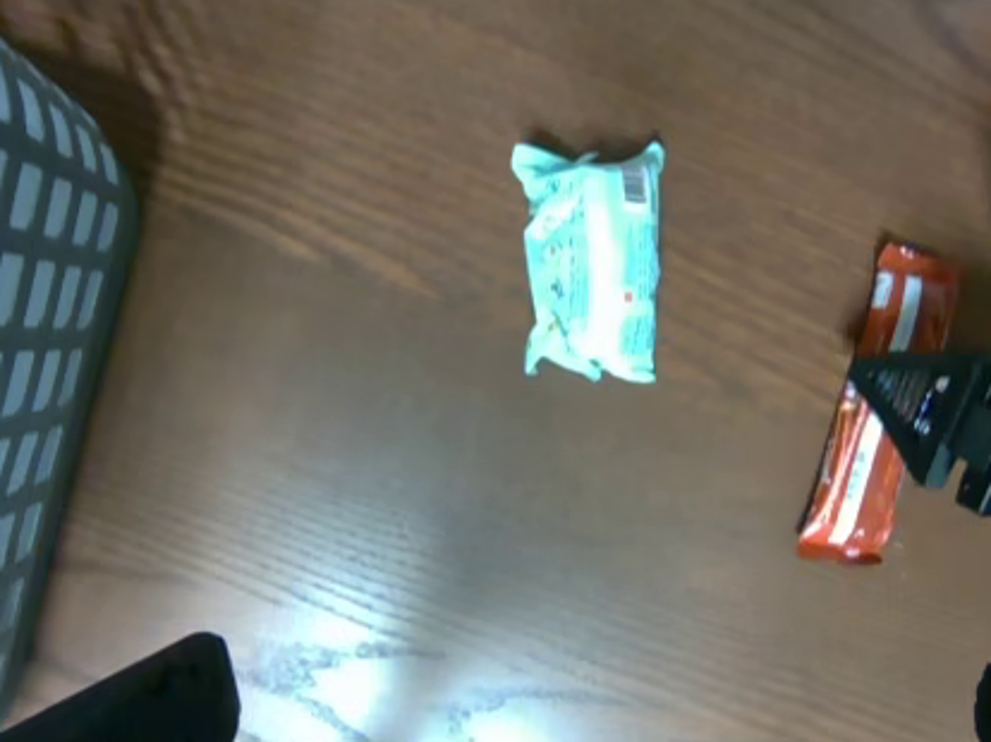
[request] Q: lateral offset of the orange packet seen at (915,295) from the end effector's fingertips. Answer in a sentence.
[reply] In the left-right direction, the orange packet seen at (915,295) is displaced from the claw by 0.179 meters to the right.
[request] Checking: how far is the teal snack packet seen at (594,202) from my camera right now? Answer in a sentence.
[reply] The estimated depth of the teal snack packet seen at (594,202) from the camera is 0.385 meters.
[request] Is the gripper lined up with the teal snack packet seen at (594,202) to within 0.02 meters? Answer yes or no.
[reply] yes
[request] Give the depth of the orange packet seen at (915,295) relative to the camera. Answer in a sentence.
[reply] The orange packet seen at (915,295) appears at a camera distance of 0.442 meters.
